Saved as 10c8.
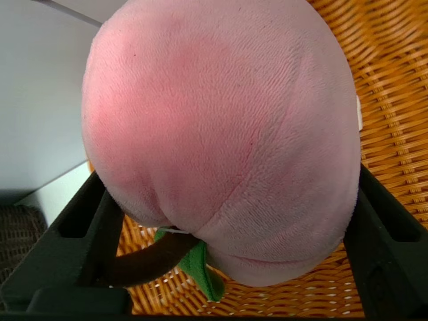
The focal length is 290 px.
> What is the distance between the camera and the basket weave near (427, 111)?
Roughly 0.168 m from the viewpoint.
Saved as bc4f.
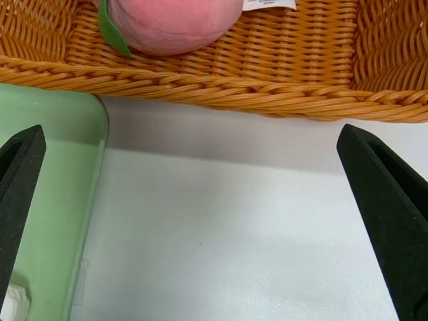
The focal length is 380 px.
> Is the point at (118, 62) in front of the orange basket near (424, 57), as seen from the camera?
nope
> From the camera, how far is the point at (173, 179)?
Close to 0.283 m.
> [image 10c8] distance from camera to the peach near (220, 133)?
Its depth is about 0.063 m.
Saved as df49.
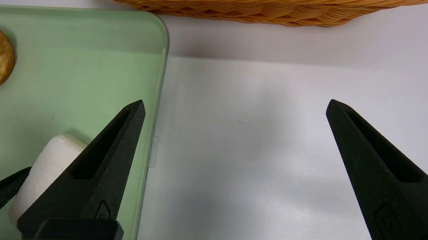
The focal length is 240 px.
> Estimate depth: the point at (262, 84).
Depth: 0.231 m.
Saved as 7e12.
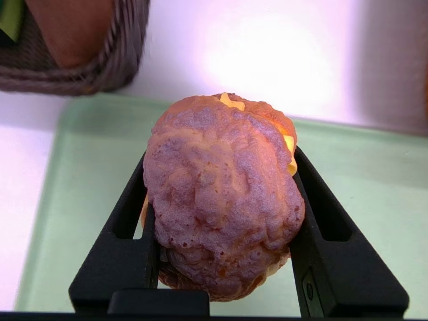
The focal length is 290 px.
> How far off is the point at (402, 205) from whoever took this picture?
The camera is 0.253 m from the point at (402, 205).
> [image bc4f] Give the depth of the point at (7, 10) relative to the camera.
Looks like 0.243 m.
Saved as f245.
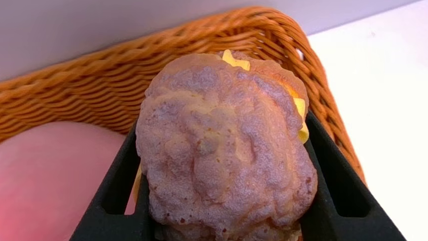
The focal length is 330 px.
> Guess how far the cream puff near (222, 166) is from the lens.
Roughly 0.083 m from the viewpoint.
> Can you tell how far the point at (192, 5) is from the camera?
Depth: 0.205 m.
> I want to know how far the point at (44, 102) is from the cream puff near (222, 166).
It comes to 0.179 m.
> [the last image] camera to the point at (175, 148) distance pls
0.088 m, roughly.
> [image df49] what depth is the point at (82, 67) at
Somewhere near 0.256 m.
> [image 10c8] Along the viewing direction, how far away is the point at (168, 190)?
About 0.071 m.
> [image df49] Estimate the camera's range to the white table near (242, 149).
The camera is 0.223 m from the white table near (242, 149).
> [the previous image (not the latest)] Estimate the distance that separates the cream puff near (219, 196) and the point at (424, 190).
Straight line: 0.245 m.
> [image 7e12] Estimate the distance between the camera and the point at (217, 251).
It's roughly 0.086 m from the lens.
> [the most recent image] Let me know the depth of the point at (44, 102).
Roughly 0.215 m from the viewpoint.
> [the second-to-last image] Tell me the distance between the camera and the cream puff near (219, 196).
0.083 m.
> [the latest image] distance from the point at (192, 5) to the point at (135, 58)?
About 0.049 m, straight-line.
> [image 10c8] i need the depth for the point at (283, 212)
Somewhere near 0.071 m.
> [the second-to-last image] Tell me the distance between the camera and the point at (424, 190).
Estimated at 0.254 m.
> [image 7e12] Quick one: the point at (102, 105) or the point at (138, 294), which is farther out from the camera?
Looks like the point at (102, 105).
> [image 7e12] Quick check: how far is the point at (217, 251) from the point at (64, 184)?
About 0.237 m.
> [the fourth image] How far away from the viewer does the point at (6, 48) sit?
Roughly 0.291 m.
